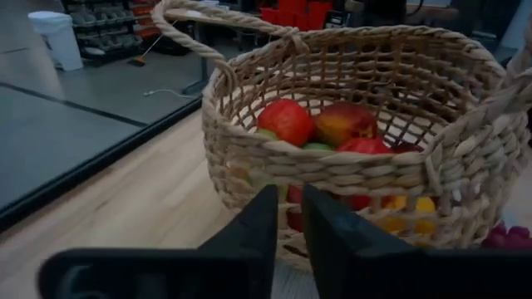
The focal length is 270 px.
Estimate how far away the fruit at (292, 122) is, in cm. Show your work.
Real size ~ 7.1 cm
Edges: (264, 109), (312, 131)
Apparent size = sqrt((312 - 264)**2 + (131 - 109)**2) = 53 px
Depth = focal length * real size / apparent size = 270 * 7.1 / 53 = 36.2 cm
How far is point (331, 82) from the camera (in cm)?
39.7
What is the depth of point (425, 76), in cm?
33.5
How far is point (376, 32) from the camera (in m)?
0.325
